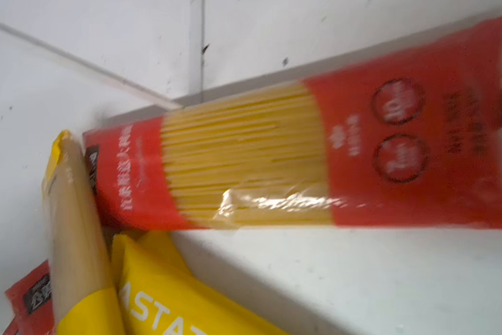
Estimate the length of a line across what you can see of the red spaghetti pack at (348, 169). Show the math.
Physical size: about 21.4 cm
Endpoints: (139, 228), (501, 127)
Apparent size = sqrt((501 - 139)^2 + (228 - 127)^2) = 376 px
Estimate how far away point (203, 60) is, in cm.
24.9
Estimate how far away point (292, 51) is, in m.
0.210
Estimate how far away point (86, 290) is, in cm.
21.8
